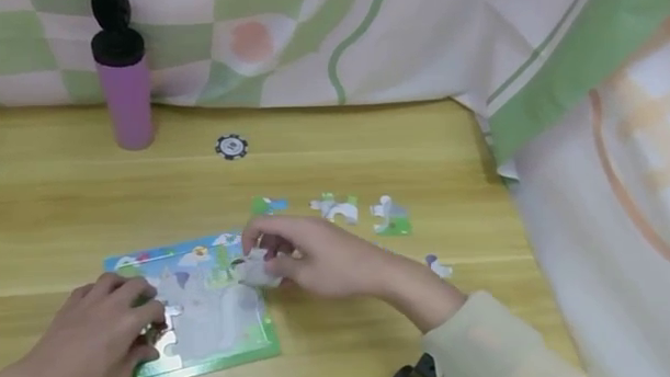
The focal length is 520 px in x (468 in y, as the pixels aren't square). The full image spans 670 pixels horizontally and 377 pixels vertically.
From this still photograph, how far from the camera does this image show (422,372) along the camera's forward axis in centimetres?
40.1

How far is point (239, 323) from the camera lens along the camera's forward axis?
1.671 feet

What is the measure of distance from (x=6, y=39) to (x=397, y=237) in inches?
18.58

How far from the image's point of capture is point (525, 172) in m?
0.650

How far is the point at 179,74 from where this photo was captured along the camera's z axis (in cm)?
59.9

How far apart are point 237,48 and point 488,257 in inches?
14.84

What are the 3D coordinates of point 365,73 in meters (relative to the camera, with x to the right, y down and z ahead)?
(0.033, -0.148, 0.629)

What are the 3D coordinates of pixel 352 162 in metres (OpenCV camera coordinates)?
(0.020, -0.036, 0.657)

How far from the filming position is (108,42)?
45.1 cm

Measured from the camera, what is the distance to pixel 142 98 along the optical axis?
536mm

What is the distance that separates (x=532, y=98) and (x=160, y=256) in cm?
43.6

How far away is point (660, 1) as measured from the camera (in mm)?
481

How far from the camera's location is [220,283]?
1.742ft

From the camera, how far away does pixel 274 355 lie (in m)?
0.504

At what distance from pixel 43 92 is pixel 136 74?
0.147 meters

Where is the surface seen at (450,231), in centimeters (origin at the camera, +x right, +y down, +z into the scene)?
(12.9, 5.5, 63.1)
